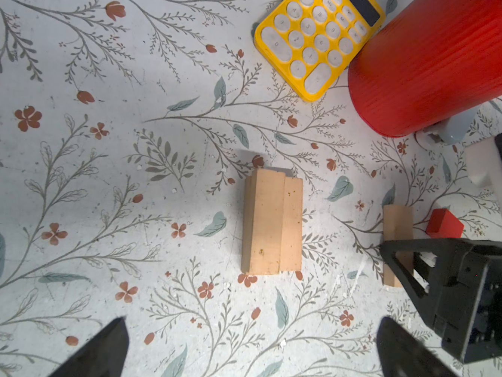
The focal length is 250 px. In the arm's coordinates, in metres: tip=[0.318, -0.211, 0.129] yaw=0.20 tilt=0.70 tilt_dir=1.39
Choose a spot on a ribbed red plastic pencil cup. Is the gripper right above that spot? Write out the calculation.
Ribbed red plastic pencil cup: pixel (455, 49)
Spot straight below the gripper: (206, 282)
Offset right in the picture ≈ 0.156 m
Offset up in the picture ≈ 0.154 m
Picture right, in the arm's axes = (cos(yaw), sin(yaw)) = (cos(0.20), sin(0.20)) = (0.980, 0.199)
Picture up, in the arm's axes = (-sin(yaw), cos(yaw)) = (-0.199, 0.980)
Move = offset right × picture right + offset up × picture up = 0.156 × (0.980, 0.199) + 0.154 × (-0.199, 0.980) = (0.122, 0.182) m
Goal = tip + move = (0.318, -0.211) + (0.122, 0.182) = (0.440, -0.029) m
Distance to move = √(0.122² + 0.182²) = 0.219 m
Lined up (within 0.02 m)? 0.219 ≥ 0.02, so no
